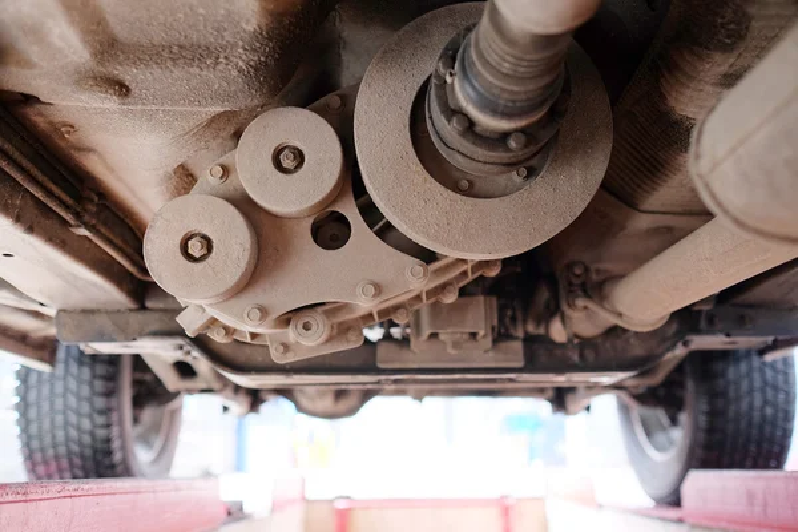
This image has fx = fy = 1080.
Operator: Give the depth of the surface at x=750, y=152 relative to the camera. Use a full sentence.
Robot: Looking through the camera, the surface at x=750, y=152 is about 32.0 inches away.
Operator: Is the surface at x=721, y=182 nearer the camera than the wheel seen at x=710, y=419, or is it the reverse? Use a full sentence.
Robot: Depth-wise, of the surface at x=721, y=182 and the wheel seen at x=710, y=419, the nearer is the surface at x=721, y=182.
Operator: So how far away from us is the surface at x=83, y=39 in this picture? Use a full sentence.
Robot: From the lens, the surface at x=83, y=39 is about 43.1 inches away.
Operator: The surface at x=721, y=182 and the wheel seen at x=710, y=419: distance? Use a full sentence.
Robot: The distance of the surface at x=721, y=182 from the wheel seen at x=710, y=419 is about 49.8 inches.
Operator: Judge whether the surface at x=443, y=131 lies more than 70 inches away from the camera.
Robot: no
